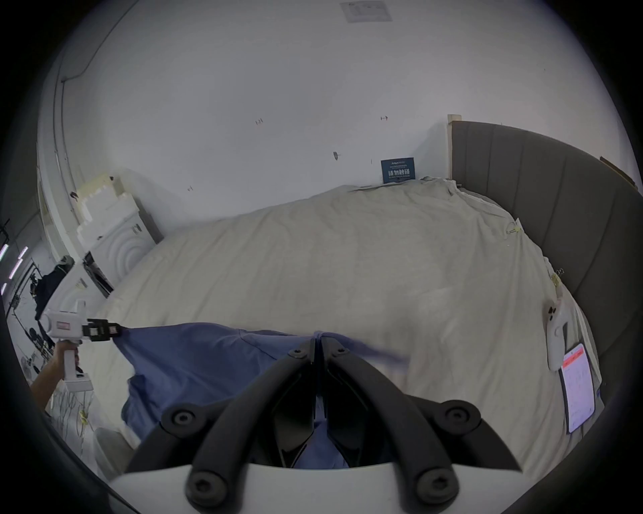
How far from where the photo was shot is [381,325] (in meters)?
0.310

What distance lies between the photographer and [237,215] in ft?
3.739

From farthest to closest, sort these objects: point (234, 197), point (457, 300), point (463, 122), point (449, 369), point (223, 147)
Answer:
point (234, 197) > point (223, 147) > point (463, 122) > point (457, 300) > point (449, 369)

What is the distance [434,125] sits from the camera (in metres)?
0.696

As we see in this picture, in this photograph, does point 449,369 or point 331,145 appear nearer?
point 449,369

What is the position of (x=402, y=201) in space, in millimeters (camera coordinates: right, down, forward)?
(296, -205, 642)

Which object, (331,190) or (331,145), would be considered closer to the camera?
(331,145)

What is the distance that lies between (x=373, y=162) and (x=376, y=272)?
715 mm

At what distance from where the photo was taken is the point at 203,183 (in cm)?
101.9

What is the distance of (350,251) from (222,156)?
37.90 inches

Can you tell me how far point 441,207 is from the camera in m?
0.534

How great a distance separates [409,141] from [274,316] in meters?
0.975

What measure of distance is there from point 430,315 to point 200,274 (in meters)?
0.696

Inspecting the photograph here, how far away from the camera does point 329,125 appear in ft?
2.569

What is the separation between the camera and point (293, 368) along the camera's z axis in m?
0.072

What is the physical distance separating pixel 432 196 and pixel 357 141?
464 millimetres

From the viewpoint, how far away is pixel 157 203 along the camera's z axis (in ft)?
3.701

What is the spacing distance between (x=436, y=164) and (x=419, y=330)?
935 mm

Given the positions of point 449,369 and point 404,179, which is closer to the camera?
point 449,369

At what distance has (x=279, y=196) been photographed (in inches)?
41.04

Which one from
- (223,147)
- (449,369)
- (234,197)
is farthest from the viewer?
(234,197)

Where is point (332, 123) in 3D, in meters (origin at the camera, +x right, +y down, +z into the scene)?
(0.052, -0.652, 0.776)

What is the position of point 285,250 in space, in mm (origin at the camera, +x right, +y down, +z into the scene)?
(-110, -22, 572)
